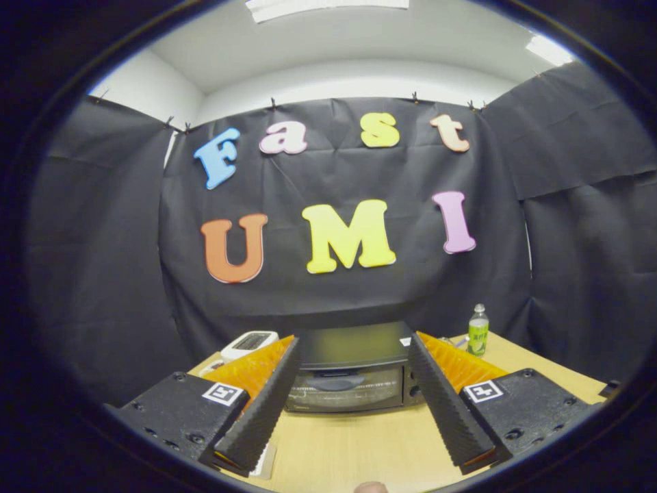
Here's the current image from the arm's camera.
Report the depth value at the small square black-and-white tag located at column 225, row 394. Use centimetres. 6.1 centimetres
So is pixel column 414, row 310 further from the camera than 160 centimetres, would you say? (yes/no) No
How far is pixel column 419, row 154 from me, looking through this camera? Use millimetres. 894 millimetres
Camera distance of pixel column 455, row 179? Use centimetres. 85.7 centimetres
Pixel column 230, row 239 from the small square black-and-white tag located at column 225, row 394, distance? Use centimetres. 88.8 centimetres
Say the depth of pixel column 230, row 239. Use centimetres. 86.4 centimetres
